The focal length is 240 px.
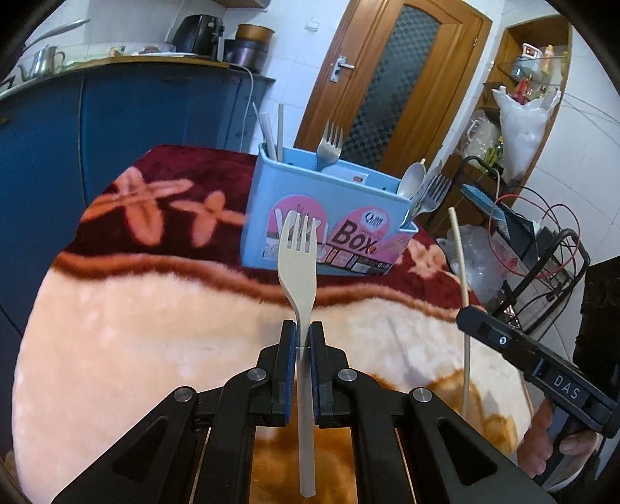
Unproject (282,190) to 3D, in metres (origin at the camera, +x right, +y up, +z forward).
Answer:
(-0.018, 0.059, 0.181)

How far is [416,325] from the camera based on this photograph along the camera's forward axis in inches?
9.40

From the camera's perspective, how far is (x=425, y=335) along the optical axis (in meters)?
0.231

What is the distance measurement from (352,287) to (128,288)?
217mm

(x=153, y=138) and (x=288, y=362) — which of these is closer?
(x=288, y=362)

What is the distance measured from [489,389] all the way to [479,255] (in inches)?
14.81

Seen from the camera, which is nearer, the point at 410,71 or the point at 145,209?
the point at 145,209

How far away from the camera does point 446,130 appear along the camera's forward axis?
1.121 metres

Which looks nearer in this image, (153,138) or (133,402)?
(133,402)

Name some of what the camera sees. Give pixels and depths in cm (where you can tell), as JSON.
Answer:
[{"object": "wooden door", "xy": [391, 78], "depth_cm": 99.3}, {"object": "black wire rack", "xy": [550, 264]}, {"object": "blue utensil box", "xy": [329, 202], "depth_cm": 19.5}, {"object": "cream plastic fork", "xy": [297, 252], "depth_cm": 14.1}]

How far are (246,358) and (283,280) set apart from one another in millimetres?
70

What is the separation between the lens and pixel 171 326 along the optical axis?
0.501 feet

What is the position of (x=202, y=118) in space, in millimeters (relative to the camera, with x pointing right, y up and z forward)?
(-425, 613, 798)

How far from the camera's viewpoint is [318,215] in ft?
0.664

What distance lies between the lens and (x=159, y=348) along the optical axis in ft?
0.450

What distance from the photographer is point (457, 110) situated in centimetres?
102.0

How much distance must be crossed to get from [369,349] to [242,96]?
1.287m

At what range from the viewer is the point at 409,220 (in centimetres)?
27.0
